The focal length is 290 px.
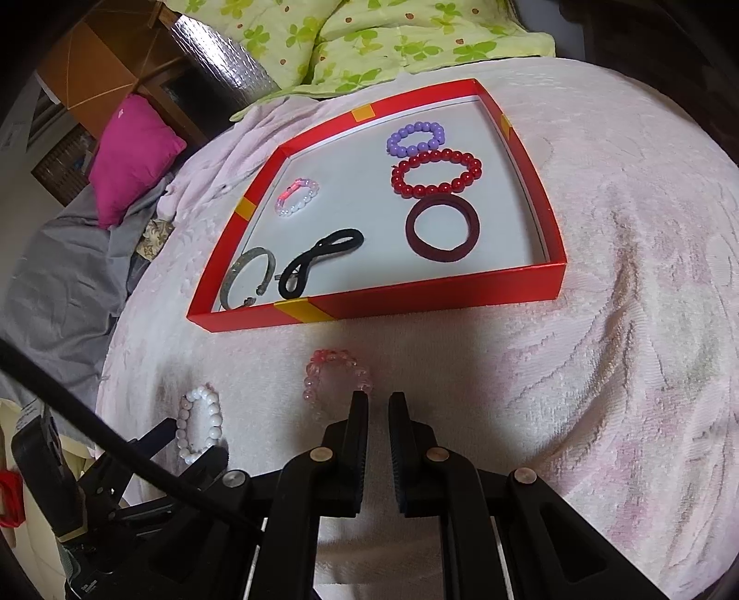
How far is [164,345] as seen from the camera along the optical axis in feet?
0.884

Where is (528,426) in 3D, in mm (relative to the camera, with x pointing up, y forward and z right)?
(-43, 103, 65)

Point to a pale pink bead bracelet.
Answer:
(334, 378)

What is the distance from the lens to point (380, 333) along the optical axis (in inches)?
6.04

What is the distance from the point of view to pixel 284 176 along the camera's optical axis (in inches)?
11.83

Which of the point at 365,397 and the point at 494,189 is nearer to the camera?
the point at 365,397

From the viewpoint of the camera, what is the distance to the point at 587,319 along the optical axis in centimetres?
10.9

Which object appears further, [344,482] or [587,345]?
[587,345]

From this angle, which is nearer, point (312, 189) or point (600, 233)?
point (600, 233)

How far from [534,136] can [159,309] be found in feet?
1.615

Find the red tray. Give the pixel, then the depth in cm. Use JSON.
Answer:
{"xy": [443, 300], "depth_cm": 13.3}

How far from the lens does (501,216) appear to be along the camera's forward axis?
0.491ft

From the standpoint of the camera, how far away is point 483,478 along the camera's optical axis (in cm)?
7.0

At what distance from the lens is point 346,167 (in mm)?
244

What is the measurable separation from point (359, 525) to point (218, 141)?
0.744 meters

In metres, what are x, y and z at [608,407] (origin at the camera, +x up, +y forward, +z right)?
(-0.033, 0.082, 0.095)

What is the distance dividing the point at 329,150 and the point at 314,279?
0.195 m

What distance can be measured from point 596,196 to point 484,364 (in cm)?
14.8

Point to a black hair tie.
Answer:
(307,257)

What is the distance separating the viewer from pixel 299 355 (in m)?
0.172
